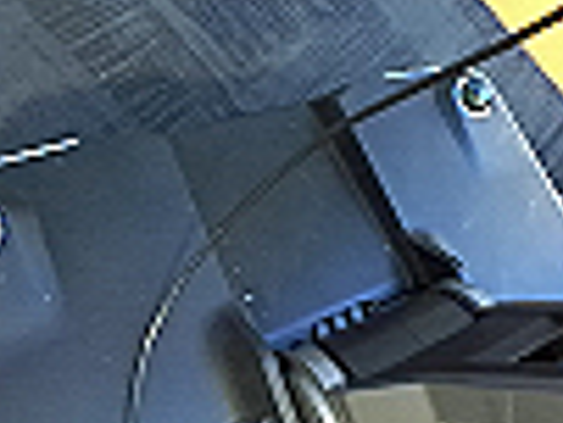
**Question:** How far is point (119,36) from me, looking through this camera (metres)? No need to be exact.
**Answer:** 0.76 m.

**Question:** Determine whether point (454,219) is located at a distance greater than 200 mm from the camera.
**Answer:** Yes.

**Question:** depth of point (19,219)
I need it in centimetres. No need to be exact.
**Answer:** 43 cm.

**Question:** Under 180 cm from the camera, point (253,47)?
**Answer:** Yes.

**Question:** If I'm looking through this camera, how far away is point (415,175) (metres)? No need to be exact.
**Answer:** 0.54 m.

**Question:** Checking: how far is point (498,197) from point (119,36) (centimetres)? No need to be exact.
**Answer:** 58 cm.

